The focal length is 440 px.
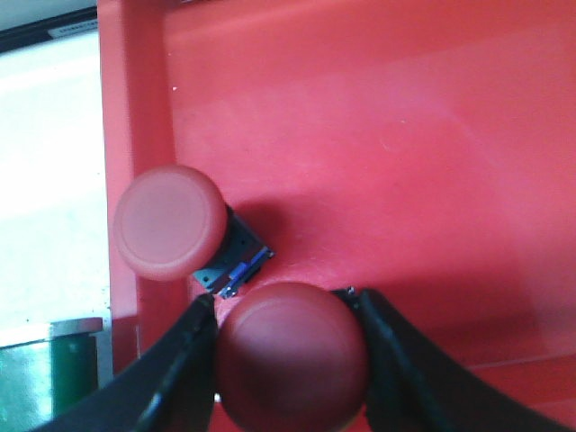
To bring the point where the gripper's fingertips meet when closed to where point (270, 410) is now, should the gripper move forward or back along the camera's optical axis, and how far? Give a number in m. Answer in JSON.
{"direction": "back", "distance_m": 0.021}

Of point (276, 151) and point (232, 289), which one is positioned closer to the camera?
point (232, 289)

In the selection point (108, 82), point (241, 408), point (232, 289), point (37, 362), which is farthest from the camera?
point (108, 82)

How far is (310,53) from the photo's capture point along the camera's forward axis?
236mm

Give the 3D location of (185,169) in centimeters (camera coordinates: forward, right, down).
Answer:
(14.6, -3.3, -1.2)

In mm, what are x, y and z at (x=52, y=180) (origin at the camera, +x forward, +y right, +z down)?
(245, -127, -14)

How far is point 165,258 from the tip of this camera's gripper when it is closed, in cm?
4.8

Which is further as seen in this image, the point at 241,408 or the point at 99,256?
the point at 99,256

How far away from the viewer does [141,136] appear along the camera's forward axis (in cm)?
21.4

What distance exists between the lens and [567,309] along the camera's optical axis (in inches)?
7.32

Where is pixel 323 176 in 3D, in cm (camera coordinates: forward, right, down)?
(21.8, 1.9, -1.4)

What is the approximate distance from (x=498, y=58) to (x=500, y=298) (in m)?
0.12

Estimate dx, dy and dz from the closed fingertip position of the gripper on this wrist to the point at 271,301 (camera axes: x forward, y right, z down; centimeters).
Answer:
(-1.3, -0.6, -0.9)

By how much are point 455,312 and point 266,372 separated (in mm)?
123

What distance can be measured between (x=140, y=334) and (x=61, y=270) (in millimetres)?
77

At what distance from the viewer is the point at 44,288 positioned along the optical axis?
0.23 meters

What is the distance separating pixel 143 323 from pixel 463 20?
0.21 metres

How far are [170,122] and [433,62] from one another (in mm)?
139

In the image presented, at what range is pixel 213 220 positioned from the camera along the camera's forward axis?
0.458ft

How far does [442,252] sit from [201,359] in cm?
14.1

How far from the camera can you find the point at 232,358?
99 millimetres

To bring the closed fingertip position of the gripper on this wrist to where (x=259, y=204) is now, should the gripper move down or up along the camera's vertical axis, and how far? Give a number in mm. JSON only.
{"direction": "up", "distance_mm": 32}

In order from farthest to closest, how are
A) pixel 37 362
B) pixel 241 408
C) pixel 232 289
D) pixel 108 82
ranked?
pixel 108 82 > pixel 232 289 > pixel 37 362 > pixel 241 408

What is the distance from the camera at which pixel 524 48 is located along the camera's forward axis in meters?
0.22

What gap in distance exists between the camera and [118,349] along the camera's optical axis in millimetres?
180

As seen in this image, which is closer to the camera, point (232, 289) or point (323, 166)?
point (232, 289)

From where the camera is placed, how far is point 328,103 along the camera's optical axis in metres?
0.23
